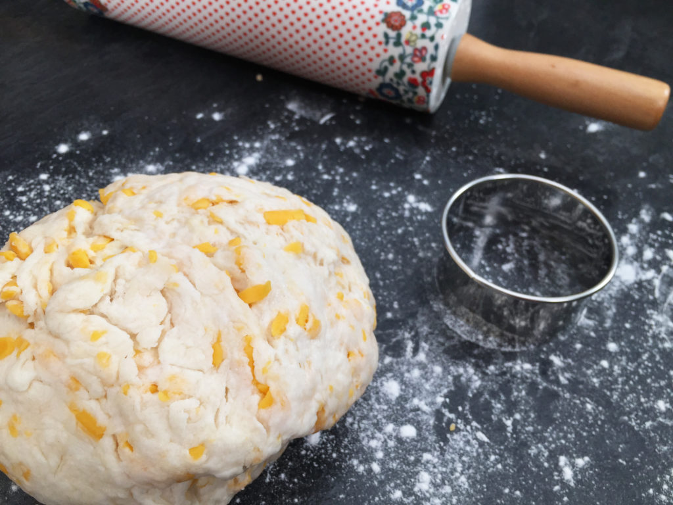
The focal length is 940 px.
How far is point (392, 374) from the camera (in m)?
0.370
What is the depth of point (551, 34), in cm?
51.3
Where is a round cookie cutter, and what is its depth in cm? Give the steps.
Location: (521, 258)
Edges: (449, 325), (587, 200)
Size in pixels = sqrt((587 - 449)**2 + (325 - 200)**2) = 186 px
True size ~ 7.9 cm
Distance = focal length * true size / size in pixels = 940 * 7.9 / 186 = 39.9 cm
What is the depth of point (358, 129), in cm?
44.6
